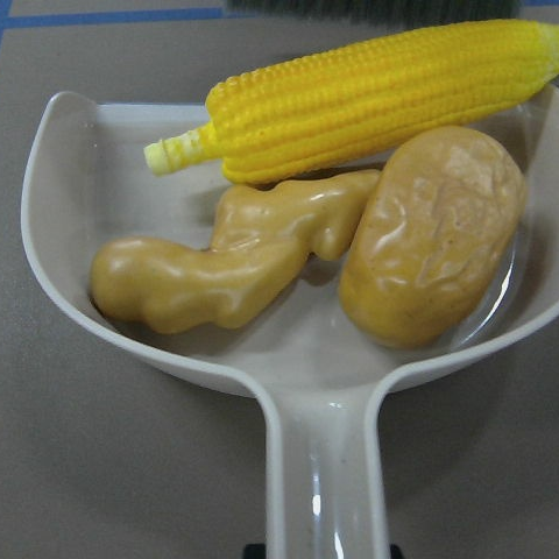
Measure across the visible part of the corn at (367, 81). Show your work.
Physical size ~ 4.6 cm
Edge pixels: (356, 42), (386, 149)
Size in the image = sqrt((386 - 356)**2 + (149 - 42)**2) = 111 px
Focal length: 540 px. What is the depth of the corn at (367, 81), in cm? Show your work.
Depth = focal length * physical size / size in the image = 540 * 4.6 / 111 = 22.4 cm
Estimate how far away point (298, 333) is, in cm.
21.9
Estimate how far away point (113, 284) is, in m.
0.197
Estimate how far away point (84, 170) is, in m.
0.249
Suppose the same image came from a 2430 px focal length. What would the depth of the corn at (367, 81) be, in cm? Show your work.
Depth = focal length * physical size / size in the image = 2430 * 4.6 / 111 = 100.7 cm
